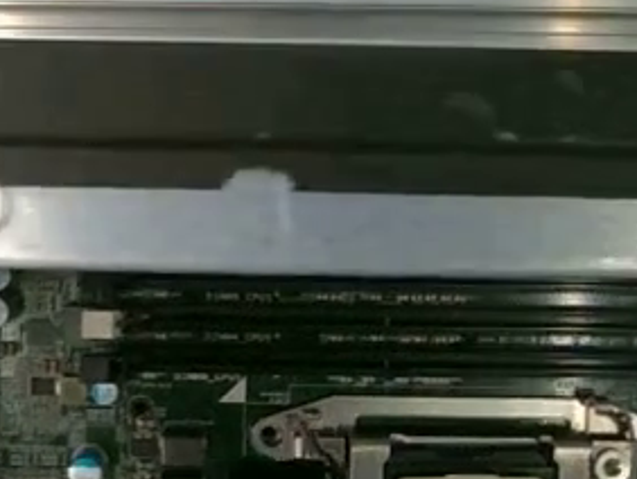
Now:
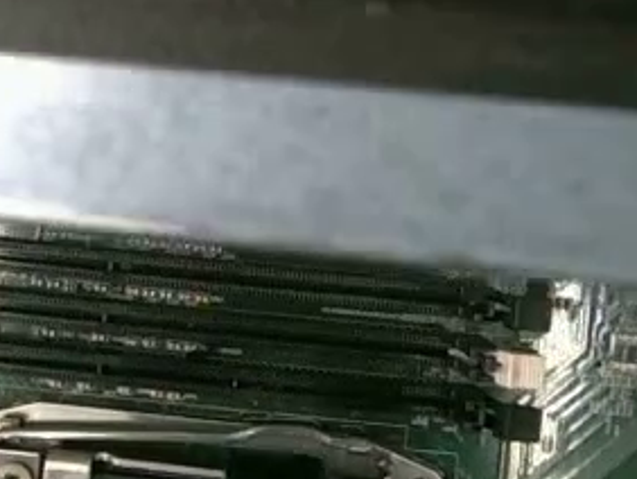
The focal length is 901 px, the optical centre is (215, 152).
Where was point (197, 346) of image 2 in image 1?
[459, 338]
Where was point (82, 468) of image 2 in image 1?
[382, 448]
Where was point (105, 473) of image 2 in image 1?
[400, 450]
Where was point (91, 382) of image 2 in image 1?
[374, 376]
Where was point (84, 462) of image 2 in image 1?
[383, 442]
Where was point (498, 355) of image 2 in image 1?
out of view
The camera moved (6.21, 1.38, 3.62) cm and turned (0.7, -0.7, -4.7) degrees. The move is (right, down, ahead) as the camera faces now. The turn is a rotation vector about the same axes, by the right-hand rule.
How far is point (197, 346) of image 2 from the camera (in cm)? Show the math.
Same point in image 1: (459, 338)
Lens distortion: small
With the camera's turn undone = (459, 338) rotated by (-0.7, 0.7, 4.7) degrees = (455, 370)
Parallax in x = 455 − 197 = 258 px
Pixels from centre = 455 − 215 = 240 px
Depth = (focal length × move right − pixels from centre × move ahead) ÷ parallax = (901 × 6.21 − 240 × 3.62) ÷ 258 = (5595.21 − 868.8) ÷ 258 = 4726.41 ÷ 258 = 18.3 cm
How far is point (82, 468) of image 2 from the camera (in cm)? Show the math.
Same point in image 1: (382, 448)
Lens distortion: small
With the camera's turn undone = (382, 448) rotated by (-0.7, 0.7, 4.7) degrees = (369, 474)
Parallax in x = 369 − 82 = 287 px
Pixels from centre = 369 − 215 = 154 px
Depth = (focal length × move right − pixels from centre × move ahead) ÷ parallax = (901 × 6.21 − 154 × 3.62) ÷ 287 = (5595.21 − 557.48) ÷ 287 = 5037.73 ÷ 287 = 17.6 cm
